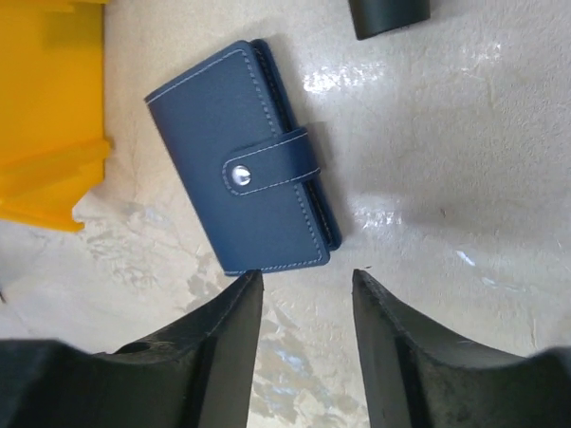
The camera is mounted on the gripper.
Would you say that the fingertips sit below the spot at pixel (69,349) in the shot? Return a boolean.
False
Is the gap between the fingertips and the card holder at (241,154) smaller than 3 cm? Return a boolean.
False
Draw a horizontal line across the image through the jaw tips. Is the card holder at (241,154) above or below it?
Above
